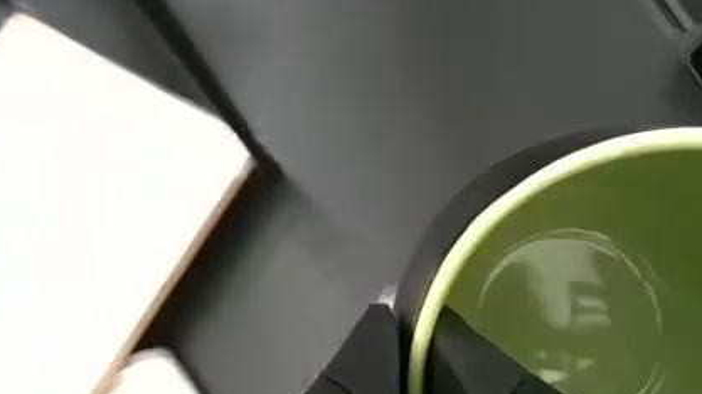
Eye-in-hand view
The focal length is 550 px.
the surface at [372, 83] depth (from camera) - 37 centimetres
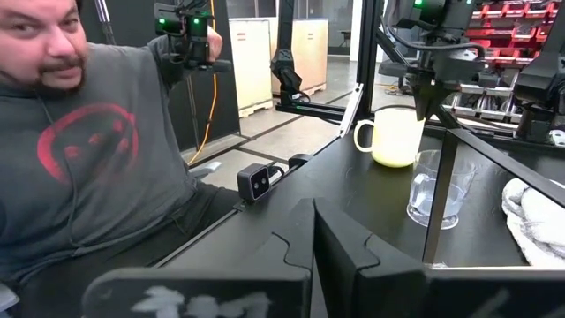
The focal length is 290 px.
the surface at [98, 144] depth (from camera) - 57 centimetres
